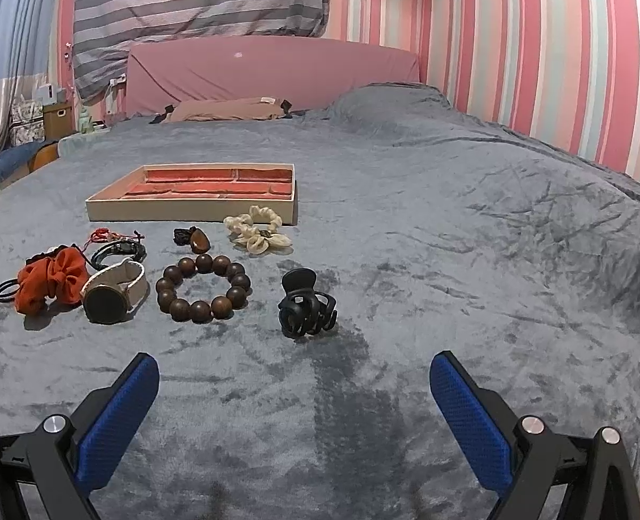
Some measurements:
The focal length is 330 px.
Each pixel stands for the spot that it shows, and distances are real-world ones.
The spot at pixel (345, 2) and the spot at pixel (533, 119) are 1516 millimetres apart.
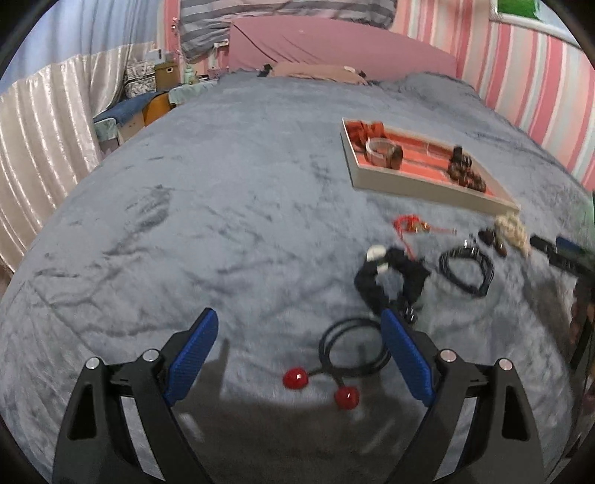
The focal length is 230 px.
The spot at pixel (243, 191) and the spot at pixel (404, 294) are 209 millimetres apart.
